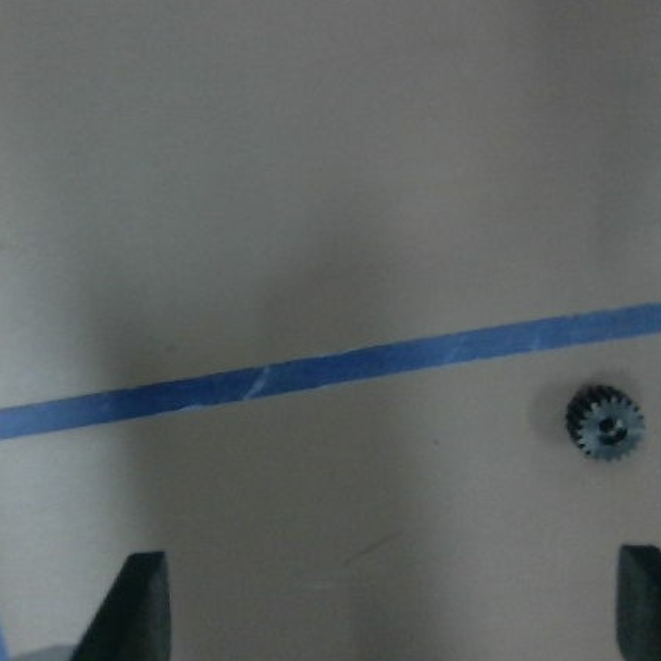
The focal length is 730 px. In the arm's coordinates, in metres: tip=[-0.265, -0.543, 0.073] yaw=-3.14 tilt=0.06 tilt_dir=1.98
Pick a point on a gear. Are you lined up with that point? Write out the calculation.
Gear: at (604, 427)
Where the gripper would land: (365, 441)
Error right in the picture ≈ 0.075 m
Error up in the picture ≈ 0.004 m
Picture right, in the arm's axes = (cos(yaw), sin(yaw)) = (cos(-3.14), sin(-3.14)) = (-1.000, -0.002)
Picture up, in the arm's axes = (-sin(yaw), cos(yaw)) = (0.002, -1.000)
Move = error right * picture right + error up * picture up = 0.075 * (-1.000, -0.002) + 0.004 * (0.002, -1.000) = (-0.075, -0.004) m
Goal = tip + move = (-0.265, -0.543) + (-0.075, -0.004) = (-0.340, -0.547) m
Distance to move = sqrt((-0.075)^2 + (-0.004)^2) = 0.075 m
Lined up (within 0.02 m)? 0.075 >= 0.02, so no
